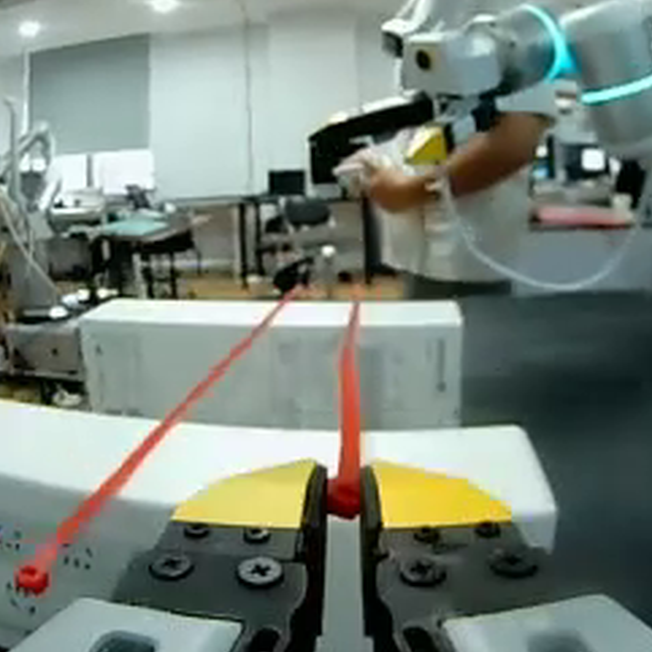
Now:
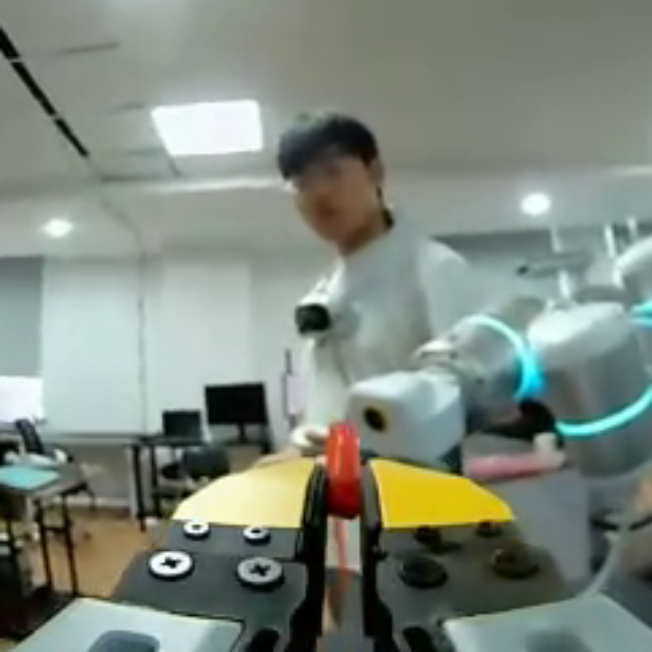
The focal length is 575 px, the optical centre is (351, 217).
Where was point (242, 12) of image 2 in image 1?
out of view
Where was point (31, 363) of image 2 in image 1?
[139, 136]
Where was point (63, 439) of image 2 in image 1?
[172, 202]
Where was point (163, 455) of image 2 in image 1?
[268, 211]
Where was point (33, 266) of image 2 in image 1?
[139, 44]
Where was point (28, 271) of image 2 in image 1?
[134, 49]
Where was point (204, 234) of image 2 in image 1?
[309, 0]
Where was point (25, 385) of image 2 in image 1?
[135, 157]
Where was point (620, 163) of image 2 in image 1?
out of view
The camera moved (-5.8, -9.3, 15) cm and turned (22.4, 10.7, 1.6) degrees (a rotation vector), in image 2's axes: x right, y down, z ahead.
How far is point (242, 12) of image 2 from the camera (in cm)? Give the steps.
In image 1: out of view, so can't triangulate
Depth ≈ 229.0 cm
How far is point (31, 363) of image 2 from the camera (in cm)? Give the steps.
In image 1: (139, 136)
Lens distortion: too large to triangulate
Depth ≈ 480.1 cm
